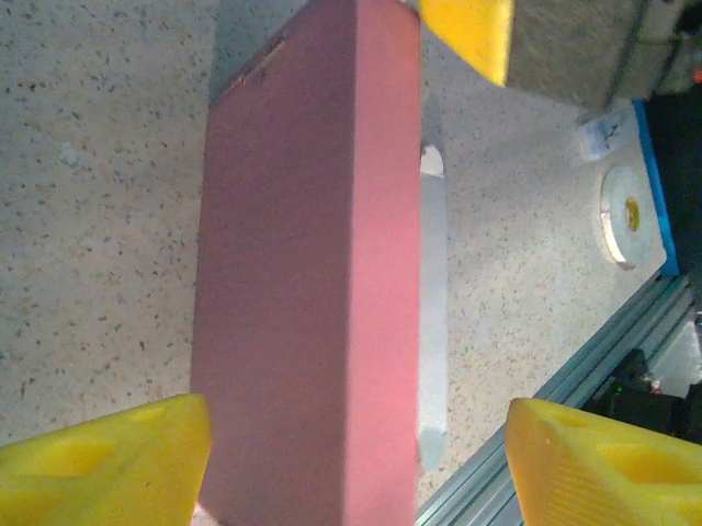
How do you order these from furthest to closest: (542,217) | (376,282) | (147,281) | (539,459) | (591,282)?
(591,282) → (542,217) → (147,281) → (376,282) → (539,459)

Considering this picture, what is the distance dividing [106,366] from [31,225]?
0.07 m

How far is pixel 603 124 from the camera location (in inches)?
18.71

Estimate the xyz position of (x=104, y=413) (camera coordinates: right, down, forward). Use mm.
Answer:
(-114, 70, 196)

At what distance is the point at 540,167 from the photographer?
42.4cm

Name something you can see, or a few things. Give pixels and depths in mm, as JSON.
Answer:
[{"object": "pink wall", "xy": [308, 285], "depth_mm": 141}, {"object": "metal rail", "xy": [570, 384], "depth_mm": 434}]

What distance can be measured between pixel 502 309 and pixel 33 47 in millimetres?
358

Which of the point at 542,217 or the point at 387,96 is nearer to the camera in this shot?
the point at 387,96

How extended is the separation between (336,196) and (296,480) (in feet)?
0.30

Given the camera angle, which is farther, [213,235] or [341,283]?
[213,235]

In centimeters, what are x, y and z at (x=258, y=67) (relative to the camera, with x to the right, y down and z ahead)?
(-4.1, -8.5, 18.6)

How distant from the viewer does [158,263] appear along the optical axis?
21.4 cm

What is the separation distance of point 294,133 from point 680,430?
453mm

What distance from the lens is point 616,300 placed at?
50.0 centimetres

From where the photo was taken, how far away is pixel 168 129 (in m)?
0.22

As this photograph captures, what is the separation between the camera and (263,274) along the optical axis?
0.540 feet

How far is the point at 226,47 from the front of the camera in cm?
24.2

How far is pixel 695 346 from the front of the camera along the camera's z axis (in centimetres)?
64.0
